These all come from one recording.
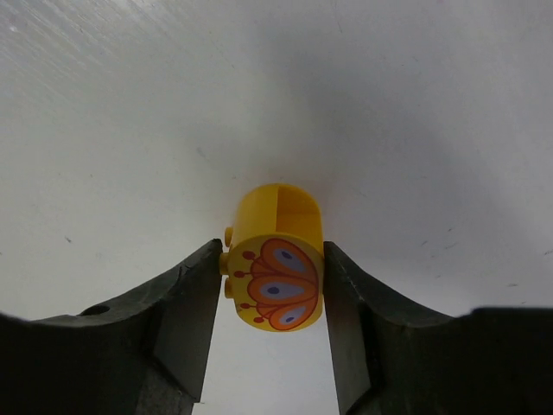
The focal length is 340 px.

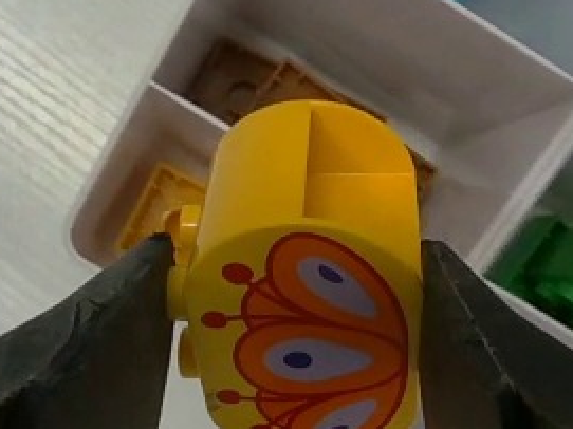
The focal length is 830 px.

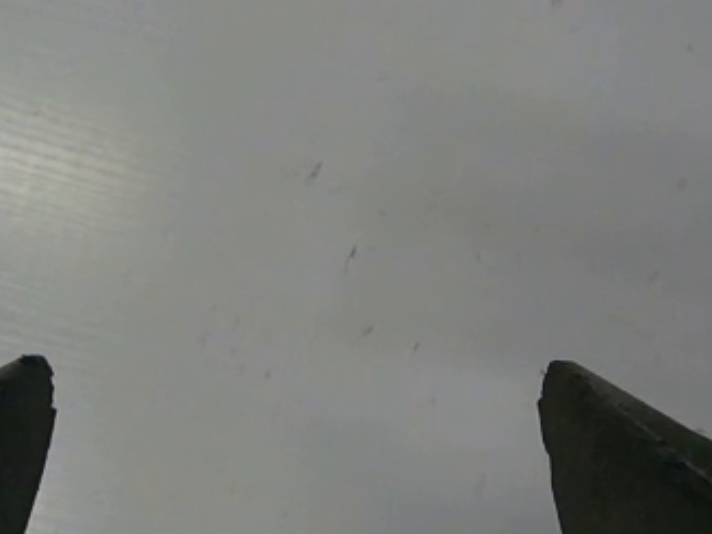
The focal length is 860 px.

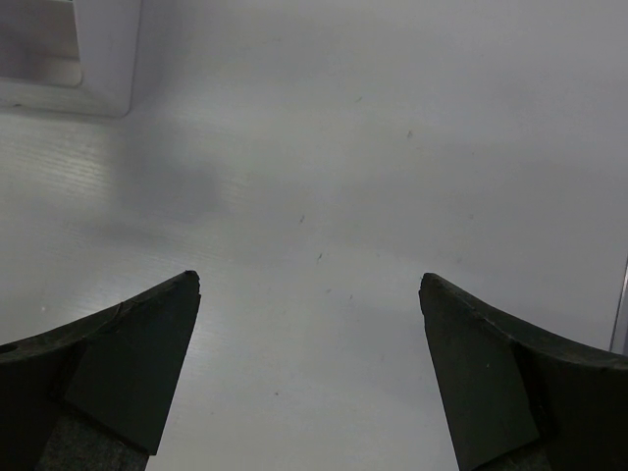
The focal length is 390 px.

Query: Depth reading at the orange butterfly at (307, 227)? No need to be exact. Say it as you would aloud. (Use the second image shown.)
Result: One hundred twenty-two millimetres.
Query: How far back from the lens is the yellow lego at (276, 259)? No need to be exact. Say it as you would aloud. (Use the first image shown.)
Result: One hundred twenty-eight millimetres.
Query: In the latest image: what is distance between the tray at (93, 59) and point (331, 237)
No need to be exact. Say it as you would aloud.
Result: Two hundred twenty-one millimetres.
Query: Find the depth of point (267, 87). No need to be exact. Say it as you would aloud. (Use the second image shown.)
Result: Two hundred eighty-one millimetres.
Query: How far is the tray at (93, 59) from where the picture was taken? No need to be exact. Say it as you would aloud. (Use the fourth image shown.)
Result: Two hundred sixty-eight millimetres.
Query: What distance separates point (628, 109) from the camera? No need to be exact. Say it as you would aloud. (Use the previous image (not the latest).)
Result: Three hundred forty-seven millimetres.
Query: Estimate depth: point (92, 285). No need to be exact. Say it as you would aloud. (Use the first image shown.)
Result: One hundred ninety-two millimetres.
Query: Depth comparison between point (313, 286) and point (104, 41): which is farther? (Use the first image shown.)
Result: Point (313, 286).
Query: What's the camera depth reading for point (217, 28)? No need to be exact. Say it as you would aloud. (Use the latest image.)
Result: Three hundred thirty-five millimetres.
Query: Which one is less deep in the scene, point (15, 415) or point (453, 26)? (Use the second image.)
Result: Point (15, 415).
